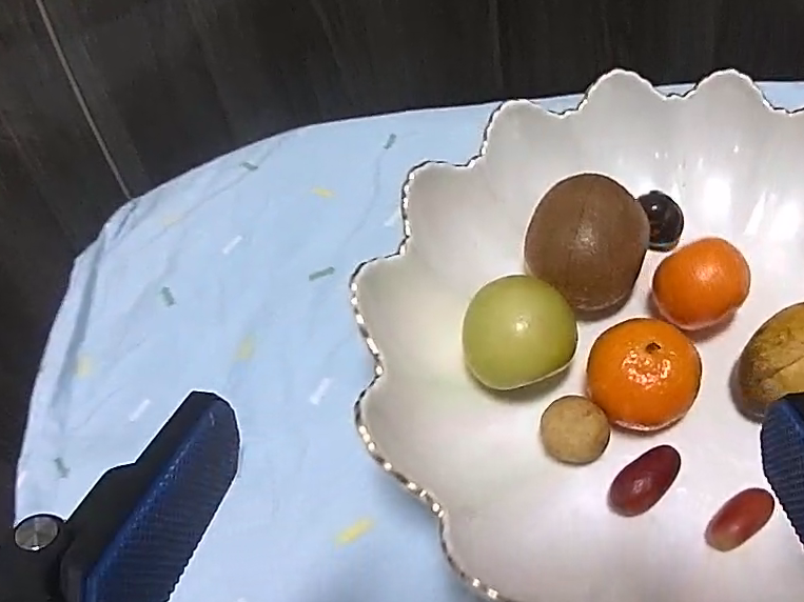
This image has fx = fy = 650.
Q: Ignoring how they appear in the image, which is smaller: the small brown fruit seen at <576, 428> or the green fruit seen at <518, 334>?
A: The small brown fruit
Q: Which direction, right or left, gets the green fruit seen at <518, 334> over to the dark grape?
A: Right
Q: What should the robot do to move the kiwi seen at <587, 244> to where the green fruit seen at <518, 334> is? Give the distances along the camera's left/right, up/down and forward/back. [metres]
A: Left: 0.030 meters, down: 0.033 meters and back: 0.028 meters
